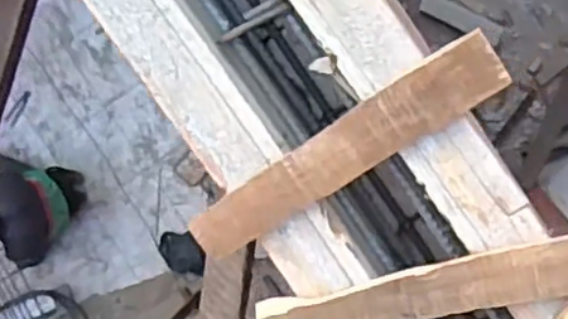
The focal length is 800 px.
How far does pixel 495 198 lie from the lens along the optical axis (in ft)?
2.466

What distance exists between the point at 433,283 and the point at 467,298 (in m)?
0.037

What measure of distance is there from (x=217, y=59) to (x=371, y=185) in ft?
1.058

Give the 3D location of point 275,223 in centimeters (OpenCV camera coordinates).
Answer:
(-0.7, 6.2, 78.3)

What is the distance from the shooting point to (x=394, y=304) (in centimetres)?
76.3

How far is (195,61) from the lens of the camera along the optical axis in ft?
2.584

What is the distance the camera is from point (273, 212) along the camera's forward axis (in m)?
0.779

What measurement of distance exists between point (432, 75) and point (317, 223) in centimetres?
18.3

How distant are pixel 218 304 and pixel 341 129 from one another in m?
0.498

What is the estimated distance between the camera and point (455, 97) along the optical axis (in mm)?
728

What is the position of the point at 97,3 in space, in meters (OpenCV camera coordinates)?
(-0.181, -0.153, 0.801)

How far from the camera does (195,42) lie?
78.5 cm

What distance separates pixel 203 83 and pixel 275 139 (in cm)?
8.8

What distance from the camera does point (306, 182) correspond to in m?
0.768

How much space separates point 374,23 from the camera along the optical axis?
2.449 ft

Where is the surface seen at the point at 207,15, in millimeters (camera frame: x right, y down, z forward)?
(-75, -142, 801)

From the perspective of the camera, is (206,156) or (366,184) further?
(366,184)

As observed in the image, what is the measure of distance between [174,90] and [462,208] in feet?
0.992

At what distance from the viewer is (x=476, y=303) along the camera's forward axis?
29.94 inches
